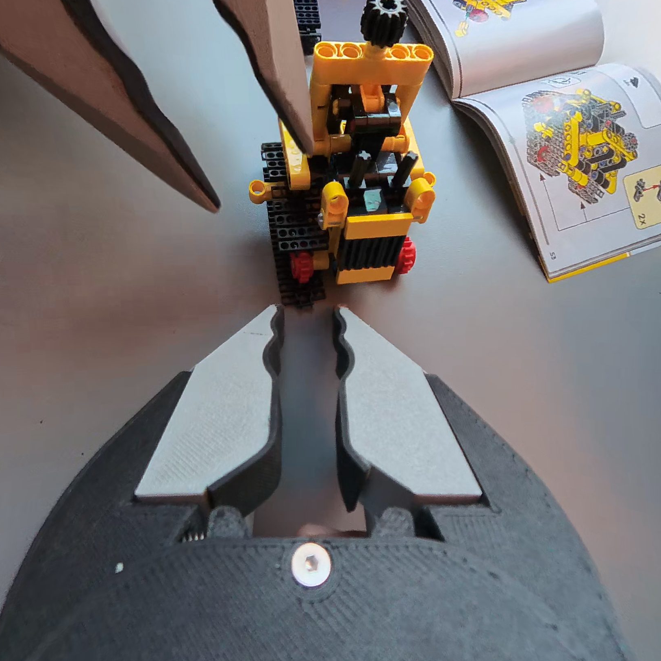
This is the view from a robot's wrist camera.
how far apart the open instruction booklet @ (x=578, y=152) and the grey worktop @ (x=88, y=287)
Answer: Approx. 25.4cm.
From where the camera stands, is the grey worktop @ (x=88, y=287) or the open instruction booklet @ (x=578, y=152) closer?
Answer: The grey worktop.
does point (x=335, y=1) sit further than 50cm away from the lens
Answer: Nope.
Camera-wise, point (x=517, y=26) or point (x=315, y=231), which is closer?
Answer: Point (x=315, y=231).
